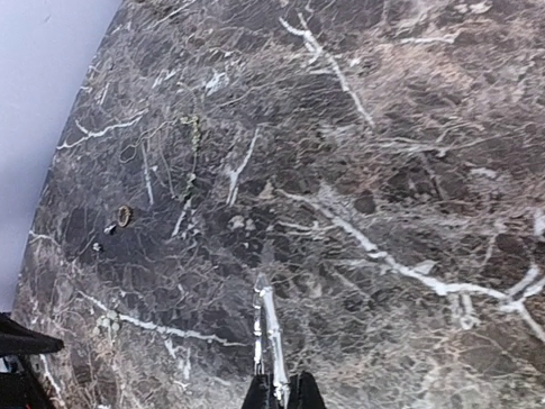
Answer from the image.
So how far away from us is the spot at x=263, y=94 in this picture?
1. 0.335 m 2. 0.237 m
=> 1
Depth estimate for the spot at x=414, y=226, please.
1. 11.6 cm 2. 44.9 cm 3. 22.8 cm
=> 3
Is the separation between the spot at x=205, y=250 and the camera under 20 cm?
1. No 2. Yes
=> 1
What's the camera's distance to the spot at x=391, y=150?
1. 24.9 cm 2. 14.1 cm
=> 1
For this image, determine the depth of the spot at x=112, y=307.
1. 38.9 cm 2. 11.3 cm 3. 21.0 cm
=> 1
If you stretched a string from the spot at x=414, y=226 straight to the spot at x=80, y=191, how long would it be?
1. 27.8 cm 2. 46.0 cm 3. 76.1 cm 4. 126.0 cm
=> 2
